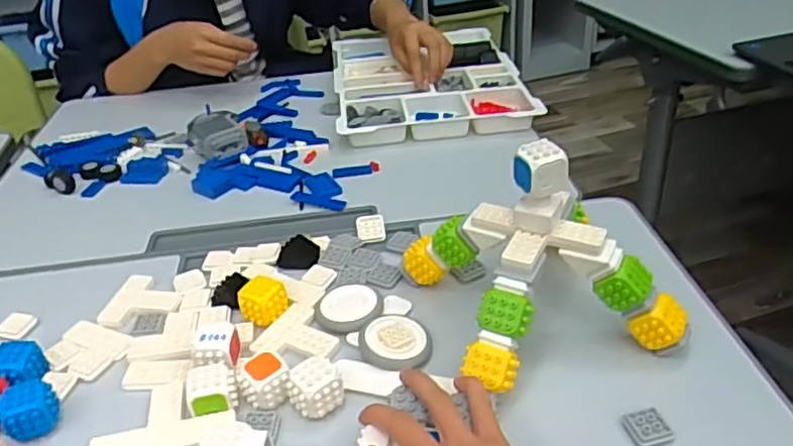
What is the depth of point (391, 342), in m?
0.529
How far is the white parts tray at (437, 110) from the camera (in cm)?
99.7
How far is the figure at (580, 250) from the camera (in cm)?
51.1
